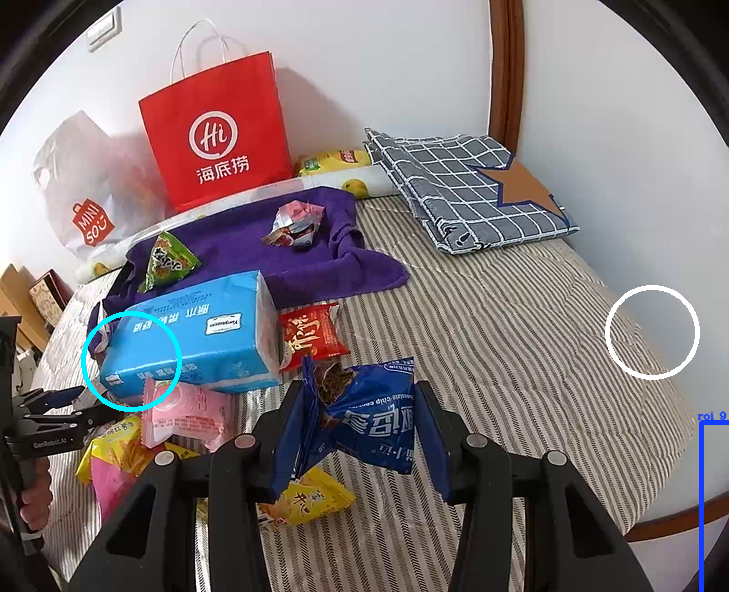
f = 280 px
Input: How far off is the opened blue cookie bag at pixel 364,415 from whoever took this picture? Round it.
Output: 4 inches.
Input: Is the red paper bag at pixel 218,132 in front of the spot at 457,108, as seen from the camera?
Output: Yes.
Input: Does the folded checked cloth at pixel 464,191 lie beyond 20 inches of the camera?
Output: No.
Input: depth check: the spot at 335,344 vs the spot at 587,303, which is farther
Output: The spot at 587,303.
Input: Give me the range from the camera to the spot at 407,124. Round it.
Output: 19 inches.
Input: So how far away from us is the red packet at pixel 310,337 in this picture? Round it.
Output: 8 inches.
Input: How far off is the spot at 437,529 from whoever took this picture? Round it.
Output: 5 inches.
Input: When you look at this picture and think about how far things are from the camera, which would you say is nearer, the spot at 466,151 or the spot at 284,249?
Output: The spot at 284,249.
